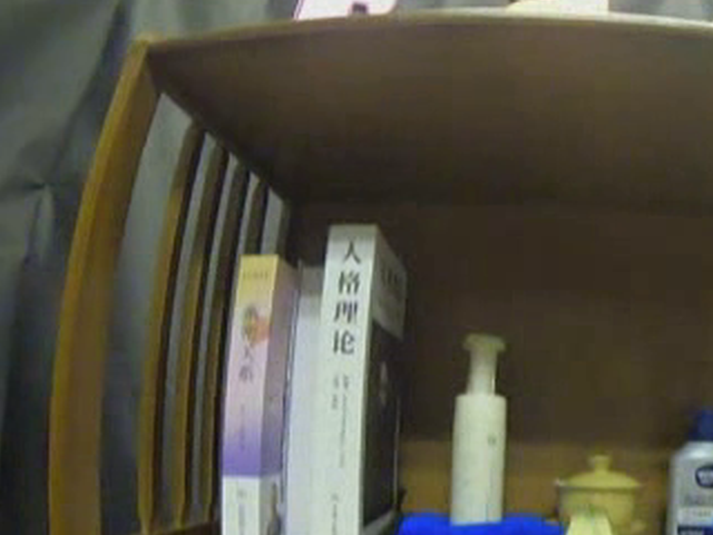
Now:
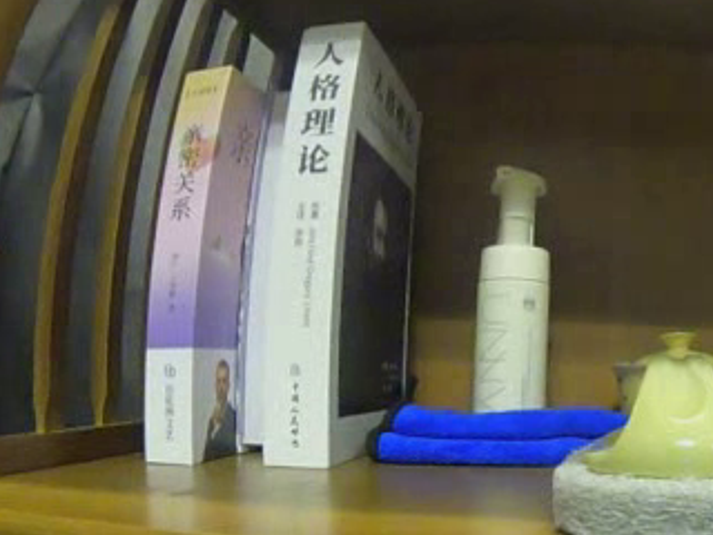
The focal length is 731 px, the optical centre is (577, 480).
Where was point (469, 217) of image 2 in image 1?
[444, 356]
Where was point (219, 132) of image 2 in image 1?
[271, 312]
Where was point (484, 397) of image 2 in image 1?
[459, 509]
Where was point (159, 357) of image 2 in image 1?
[234, 482]
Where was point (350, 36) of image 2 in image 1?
[366, 238]
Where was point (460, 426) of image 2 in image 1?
[446, 534]
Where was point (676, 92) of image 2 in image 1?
[606, 250]
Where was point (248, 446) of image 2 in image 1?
out of view
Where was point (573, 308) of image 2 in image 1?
[524, 434]
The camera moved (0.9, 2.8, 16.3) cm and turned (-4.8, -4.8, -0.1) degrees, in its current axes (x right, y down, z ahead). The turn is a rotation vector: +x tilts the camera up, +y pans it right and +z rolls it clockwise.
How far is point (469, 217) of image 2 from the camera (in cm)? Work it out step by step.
Match in image 1: (444, 356)
Lens distortion: too large to triangulate
Depth by eye ≈ 49.0 cm
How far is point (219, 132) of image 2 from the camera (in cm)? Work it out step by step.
Match in image 1: (271, 312)
Lens distortion: too large to triangulate
Depth by eye ≈ 29.0 cm
